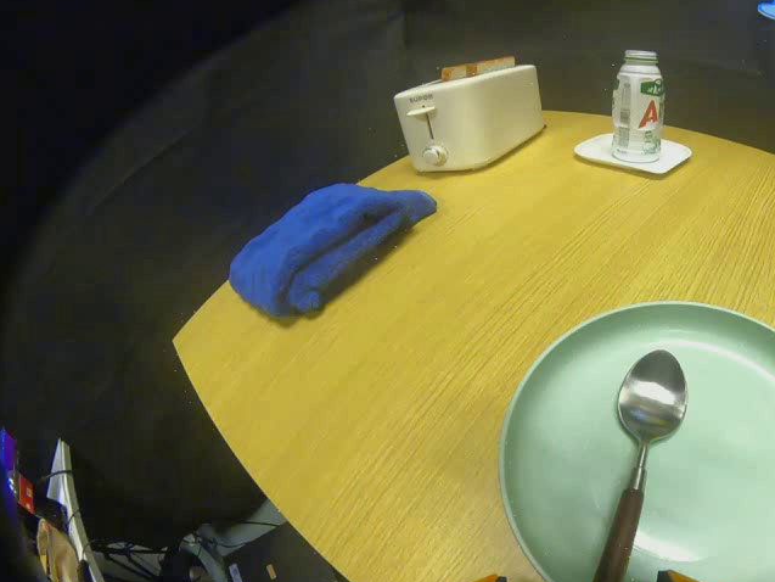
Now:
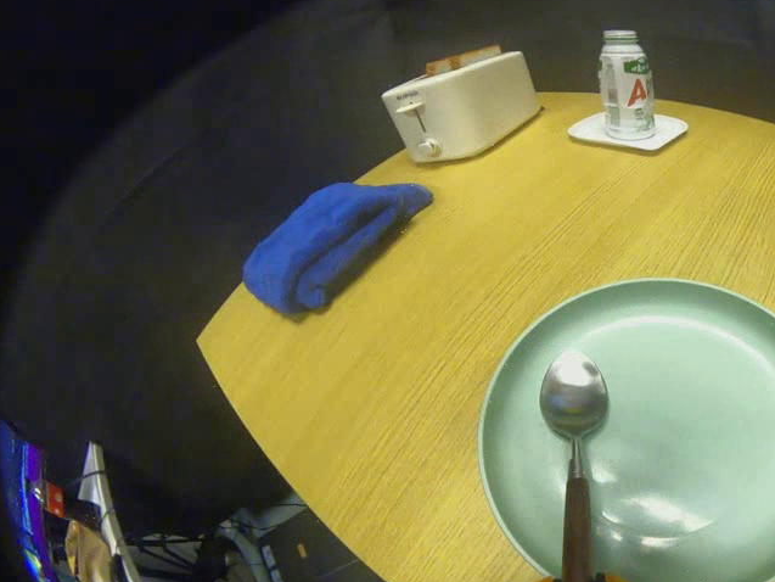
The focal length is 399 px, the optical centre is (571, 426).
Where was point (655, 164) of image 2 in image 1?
[662, 188]
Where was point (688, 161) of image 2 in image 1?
[693, 186]
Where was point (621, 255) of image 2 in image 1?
[635, 275]
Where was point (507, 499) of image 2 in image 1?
[530, 523]
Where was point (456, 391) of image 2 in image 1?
[467, 406]
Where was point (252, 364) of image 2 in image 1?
[232, 369]
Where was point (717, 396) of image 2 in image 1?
[740, 416]
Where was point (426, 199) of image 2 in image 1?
[430, 207]
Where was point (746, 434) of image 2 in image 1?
[769, 453]
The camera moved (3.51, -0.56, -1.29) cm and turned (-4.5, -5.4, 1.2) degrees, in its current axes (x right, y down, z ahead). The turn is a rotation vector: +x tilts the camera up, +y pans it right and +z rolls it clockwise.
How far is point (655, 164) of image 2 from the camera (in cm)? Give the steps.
Same point in image 1: (662, 188)
Lens distortion: too large to triangulate
Depth by eye ≈ 34.4 cm
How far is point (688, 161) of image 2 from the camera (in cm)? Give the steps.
Same point in image 1: (693, 186)
Lens distortion: too large to triangulate
Depth by eye ≈ 34.2 cm
